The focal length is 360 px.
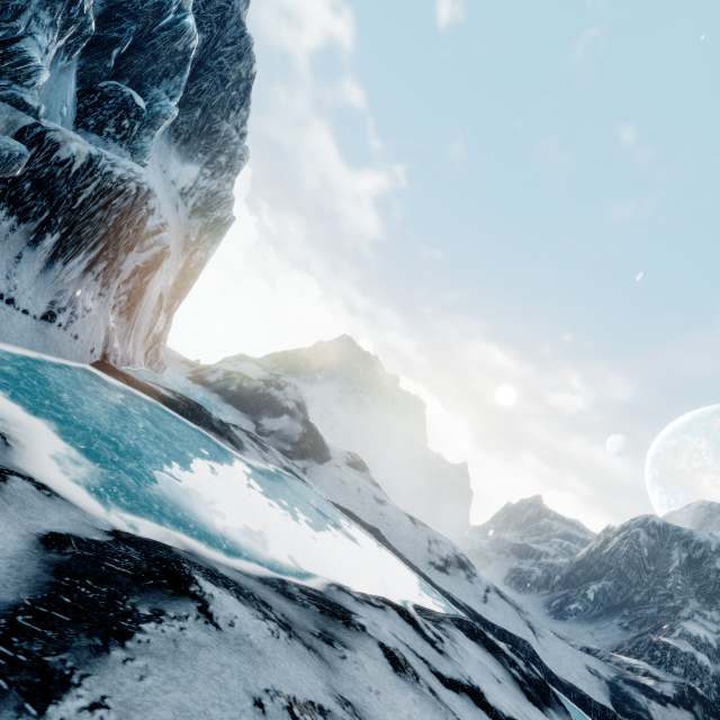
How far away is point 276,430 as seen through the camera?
108 ft

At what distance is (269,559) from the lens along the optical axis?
8391mm

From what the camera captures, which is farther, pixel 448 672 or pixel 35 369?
pixel 35 369

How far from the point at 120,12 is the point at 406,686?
18.4 metres

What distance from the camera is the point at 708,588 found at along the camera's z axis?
4078 cm

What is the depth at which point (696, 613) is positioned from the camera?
38.2 meters

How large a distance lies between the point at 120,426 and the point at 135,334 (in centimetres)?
1002

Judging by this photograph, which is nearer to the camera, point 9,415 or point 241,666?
point 241,666

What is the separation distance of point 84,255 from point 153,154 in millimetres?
11180

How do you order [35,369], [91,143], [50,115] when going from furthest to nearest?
[91,143] > [50,115] > [35,369]

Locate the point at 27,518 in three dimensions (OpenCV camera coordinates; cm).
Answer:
(-338, 161, 366)

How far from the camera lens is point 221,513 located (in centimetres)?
912

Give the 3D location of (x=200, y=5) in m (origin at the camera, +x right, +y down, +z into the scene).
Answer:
(-9.67, -21.55, 21.86)

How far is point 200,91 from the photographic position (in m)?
23.1

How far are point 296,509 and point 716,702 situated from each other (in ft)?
126

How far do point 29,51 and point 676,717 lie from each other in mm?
42969

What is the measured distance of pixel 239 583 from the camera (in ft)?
17.8

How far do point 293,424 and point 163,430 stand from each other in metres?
21.9

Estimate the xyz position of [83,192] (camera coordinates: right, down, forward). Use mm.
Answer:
(-7774, -4702, 10133)

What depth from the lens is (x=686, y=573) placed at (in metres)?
42.9

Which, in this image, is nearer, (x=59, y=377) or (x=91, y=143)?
(x=59, y=377)

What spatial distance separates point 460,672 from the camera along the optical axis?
830cm

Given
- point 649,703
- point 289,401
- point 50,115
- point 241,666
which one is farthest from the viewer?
point 289,401
